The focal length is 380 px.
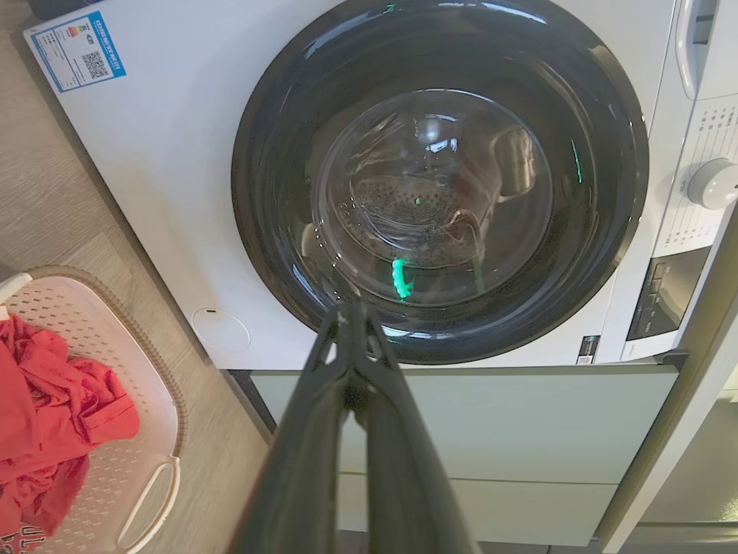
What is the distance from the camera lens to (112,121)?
1.527 ft

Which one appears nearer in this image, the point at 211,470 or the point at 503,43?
the point at 503,43

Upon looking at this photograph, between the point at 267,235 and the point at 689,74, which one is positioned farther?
the point at 267,235

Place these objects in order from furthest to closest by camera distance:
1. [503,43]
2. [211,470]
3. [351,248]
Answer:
[211,470] → [351,248] → [503,43]

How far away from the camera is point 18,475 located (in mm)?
368

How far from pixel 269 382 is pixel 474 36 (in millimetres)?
682

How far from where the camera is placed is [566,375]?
633 mm

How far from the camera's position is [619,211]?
0.399 meters

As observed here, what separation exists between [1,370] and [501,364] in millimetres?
633

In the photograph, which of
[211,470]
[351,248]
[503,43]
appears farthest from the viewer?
[211,470]

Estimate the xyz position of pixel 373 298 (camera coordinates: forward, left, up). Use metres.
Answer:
(0.552, -0.005, -0.031)

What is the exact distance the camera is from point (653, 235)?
1.450 ft

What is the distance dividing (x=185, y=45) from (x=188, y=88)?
4.5cm

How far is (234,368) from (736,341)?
2.624ft

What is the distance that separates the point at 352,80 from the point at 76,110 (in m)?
0.375

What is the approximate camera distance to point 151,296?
62.8 centimetres

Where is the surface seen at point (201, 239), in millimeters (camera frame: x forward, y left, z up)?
(556, 250, 56)

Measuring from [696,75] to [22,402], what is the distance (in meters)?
0.729

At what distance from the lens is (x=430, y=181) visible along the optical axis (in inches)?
18.49

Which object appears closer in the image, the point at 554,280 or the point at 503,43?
the point at 503,43

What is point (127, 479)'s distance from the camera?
44.5 cm

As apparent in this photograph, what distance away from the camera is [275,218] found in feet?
1.550

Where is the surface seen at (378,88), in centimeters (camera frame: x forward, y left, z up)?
(39.0, -1.0, 19.8)
